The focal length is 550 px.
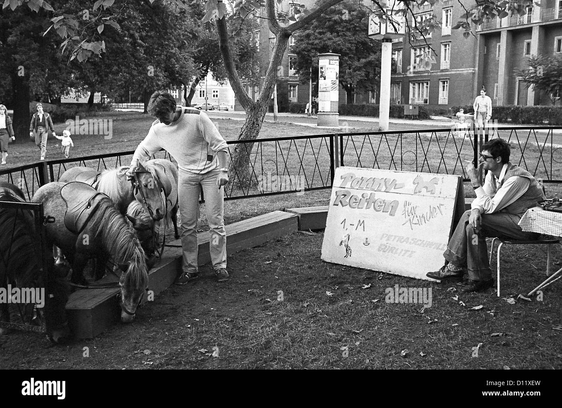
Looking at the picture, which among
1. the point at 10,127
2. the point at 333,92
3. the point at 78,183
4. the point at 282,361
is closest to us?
the point at 282,361

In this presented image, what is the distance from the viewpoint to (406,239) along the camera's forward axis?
6.27 metres

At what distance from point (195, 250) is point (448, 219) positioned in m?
2.79

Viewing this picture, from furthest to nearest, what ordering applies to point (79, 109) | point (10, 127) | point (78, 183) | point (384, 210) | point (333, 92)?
point (79, 109), point (333, 92), point (10, 127), point (384, 210), point (78, 183)

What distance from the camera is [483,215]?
5.51m

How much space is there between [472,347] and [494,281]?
5.39 feet

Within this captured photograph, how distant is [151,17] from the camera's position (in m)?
26.3

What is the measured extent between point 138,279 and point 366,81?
5298 cm

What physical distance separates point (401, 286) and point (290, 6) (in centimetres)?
789

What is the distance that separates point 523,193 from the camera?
17.8 ft

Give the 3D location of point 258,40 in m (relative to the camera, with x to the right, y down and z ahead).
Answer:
(-2.39, -17.53, 59.53)

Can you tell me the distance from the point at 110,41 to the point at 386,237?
70.6 feet

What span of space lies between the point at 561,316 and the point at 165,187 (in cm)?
421

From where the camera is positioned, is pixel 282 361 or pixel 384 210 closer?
pixel 282 361

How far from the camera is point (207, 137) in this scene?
18.9ft

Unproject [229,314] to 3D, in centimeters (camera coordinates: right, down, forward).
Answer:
(-49, 106, 531)

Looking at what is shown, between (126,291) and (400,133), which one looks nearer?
(126,291)

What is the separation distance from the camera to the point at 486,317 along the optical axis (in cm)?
498

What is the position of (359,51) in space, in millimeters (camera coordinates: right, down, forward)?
(7748, -15008, 54438)

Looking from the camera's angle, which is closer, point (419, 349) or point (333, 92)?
point (419, 349)

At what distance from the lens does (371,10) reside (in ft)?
33.6

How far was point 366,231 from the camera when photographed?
6574mm
